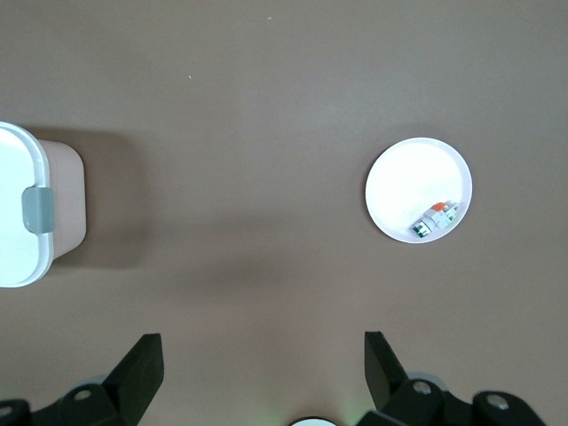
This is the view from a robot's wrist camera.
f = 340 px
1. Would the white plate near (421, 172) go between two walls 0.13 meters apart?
No
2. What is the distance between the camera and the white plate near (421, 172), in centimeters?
Approx. 60 centimeters
